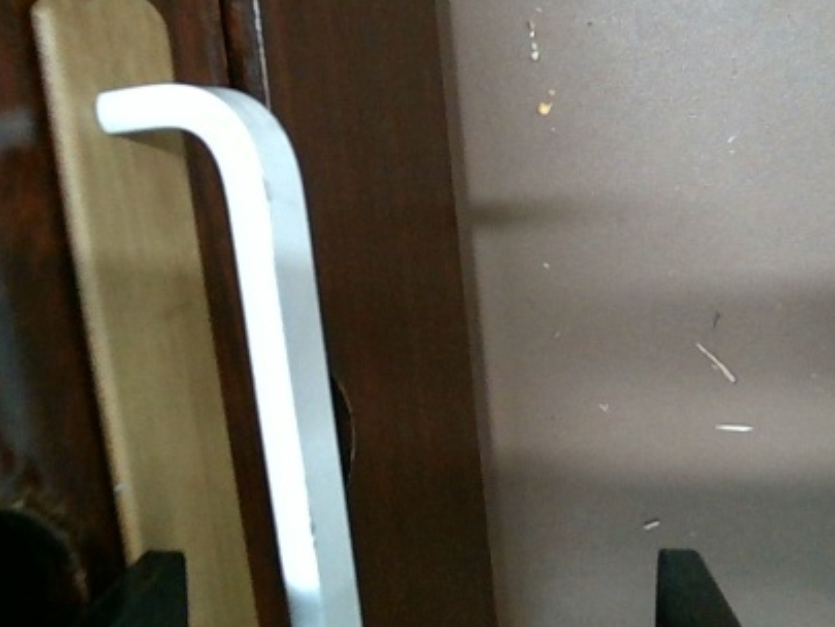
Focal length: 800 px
Operator: how much up/down does the arm need to go, in the gripper's own frame, to face the white U-shaped metal handle at pixel x=293, y=444 straight on
Answer in a sentence.
Robot: In the gripper frame, the vertical correction needed to align with the white U-shaped metal handle at pixel x=293, y=444 is 3.4cm up.
Operator: On which side, left or right, of the fingers is the white U-shaped metal handle at pixel x=293, y=444? Answer in a sentence.
Robot: Relative to the gripper, the white U-shaped metal handle at pixel x=293, y=444 is on the left.
